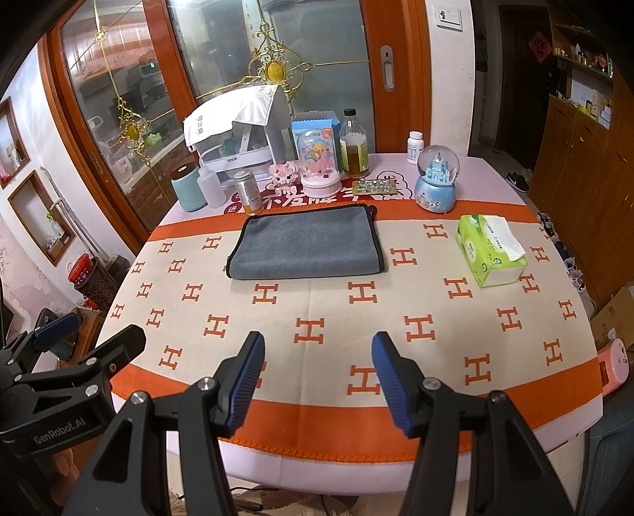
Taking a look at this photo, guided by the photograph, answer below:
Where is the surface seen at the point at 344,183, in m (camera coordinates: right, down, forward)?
(0.074, -0.248, 0.637)

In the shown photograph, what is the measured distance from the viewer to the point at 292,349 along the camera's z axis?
360 millimetres

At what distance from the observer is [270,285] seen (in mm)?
447

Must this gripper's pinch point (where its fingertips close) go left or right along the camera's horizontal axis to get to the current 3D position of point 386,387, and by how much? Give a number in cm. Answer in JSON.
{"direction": "right", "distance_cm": 3.1}

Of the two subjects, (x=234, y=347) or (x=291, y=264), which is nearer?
(x=234, y=347)

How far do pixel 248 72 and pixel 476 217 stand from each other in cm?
78.5

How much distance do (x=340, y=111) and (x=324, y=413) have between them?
2.737 feet

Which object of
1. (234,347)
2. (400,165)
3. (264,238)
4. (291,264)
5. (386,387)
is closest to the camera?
(386,387)

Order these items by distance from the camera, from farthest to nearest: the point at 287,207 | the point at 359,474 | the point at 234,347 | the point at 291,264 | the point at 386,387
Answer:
the point at 287,207 > the point at 291,264 > the point at 234,347 > the point at 359,474 > the point at 386,387

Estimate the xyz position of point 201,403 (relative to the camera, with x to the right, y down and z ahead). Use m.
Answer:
(-0.041, 0.046, 0.070)

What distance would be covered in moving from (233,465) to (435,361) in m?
0.33

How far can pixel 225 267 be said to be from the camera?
49.8 cm

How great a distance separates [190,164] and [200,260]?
34.1cm

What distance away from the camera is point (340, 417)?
28.5 centimetres

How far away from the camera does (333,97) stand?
64.4 centimetres

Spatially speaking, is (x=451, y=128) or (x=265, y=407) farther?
(x=451, y=128)

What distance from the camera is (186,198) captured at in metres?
0.64

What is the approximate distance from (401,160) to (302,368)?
685 mm

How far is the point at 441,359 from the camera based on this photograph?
30.9 centimetres

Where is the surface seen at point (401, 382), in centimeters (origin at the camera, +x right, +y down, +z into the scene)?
(3.3, 4.4, 8.6)

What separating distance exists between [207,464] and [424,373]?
1.073ft

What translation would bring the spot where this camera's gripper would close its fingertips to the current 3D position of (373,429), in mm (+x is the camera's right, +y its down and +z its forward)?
(72, 170, 137)

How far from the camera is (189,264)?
1.727 feet

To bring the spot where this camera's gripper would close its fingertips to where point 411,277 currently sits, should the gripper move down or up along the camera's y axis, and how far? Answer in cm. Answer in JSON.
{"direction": "up", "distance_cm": 2.9}

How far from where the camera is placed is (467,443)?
0.22 metres

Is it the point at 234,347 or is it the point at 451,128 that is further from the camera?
the point at 451,128

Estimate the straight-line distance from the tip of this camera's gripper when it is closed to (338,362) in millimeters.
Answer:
229
